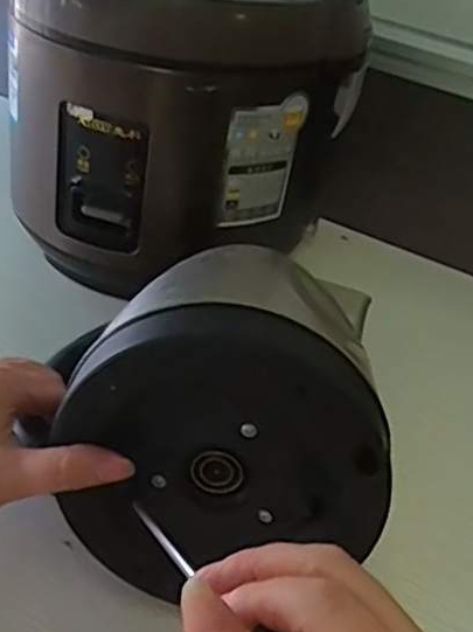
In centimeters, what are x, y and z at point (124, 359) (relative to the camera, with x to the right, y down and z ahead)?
(-4.6, 1.8, 28.8)

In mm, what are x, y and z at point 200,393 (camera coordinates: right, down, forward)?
(-15, 32, 296)

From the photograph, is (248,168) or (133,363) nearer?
(133,363)

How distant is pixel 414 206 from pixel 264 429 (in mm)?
464

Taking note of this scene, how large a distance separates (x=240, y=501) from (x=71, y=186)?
264mm

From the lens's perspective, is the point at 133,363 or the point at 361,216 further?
the point at 361,216

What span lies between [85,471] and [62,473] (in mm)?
10

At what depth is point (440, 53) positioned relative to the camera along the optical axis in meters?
0.598

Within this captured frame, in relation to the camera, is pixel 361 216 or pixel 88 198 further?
pixel 361 216

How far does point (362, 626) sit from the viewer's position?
199 millimetres

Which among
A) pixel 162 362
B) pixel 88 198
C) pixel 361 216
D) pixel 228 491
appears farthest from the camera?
pixel 361 216

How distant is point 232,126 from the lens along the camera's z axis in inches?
18.02

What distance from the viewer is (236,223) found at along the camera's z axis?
0.508 meters

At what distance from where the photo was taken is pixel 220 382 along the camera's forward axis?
11.41 inches

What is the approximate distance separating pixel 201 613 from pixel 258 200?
343 millimetres

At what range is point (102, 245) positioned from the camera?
0.501m

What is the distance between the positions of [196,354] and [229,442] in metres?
0.051

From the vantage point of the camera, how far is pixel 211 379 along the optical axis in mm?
289

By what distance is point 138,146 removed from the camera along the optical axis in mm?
458

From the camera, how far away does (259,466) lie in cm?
31.6

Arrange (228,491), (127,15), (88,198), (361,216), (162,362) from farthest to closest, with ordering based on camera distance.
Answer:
(361,216), (88,198), (127,15), (228,491), (162,362)

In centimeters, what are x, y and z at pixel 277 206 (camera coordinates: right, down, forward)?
(3.0, -8.2, 51.7)

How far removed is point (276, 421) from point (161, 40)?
0.959ft
